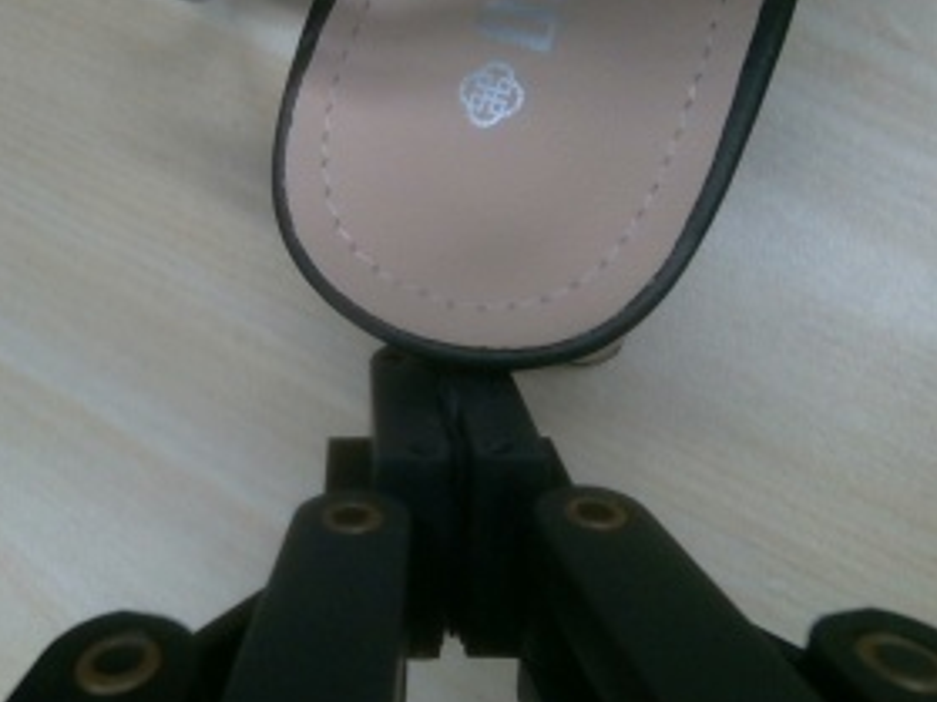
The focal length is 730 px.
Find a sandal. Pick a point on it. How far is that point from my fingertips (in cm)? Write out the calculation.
Where the fingertips would meet: at (422, 388), depth ~ 11.2 cm
Sandal: at (515, 132), depth ~ 8.9 cm
Forward = object depth - fingertip depth = 8.9 - 11.2 = -2.3 cm
Right of the fingertips ~ 1.0 cm
Down from the fingertips ~ -3.2 cm
Distance = sqrt(forward**2 + right**2 + down**2) = sqrt((-2.3)**2 + 1.0**2 + (-3.2)**2) = 4.1 cm
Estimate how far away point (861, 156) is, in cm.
12.2
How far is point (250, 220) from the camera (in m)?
0.143
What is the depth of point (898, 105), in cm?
12.1
